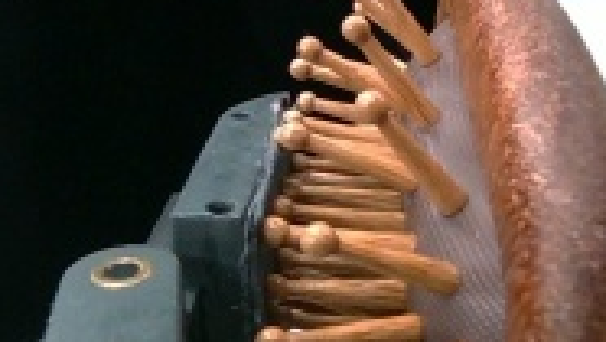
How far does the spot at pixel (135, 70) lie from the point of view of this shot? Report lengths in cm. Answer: 140.7 cm
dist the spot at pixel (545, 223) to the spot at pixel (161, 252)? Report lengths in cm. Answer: 4.2 cm
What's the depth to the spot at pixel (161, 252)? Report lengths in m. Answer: 0.082 m
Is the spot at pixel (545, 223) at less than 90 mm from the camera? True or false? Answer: True
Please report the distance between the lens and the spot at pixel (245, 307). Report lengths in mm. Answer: 86 mm
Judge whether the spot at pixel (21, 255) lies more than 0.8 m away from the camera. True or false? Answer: True
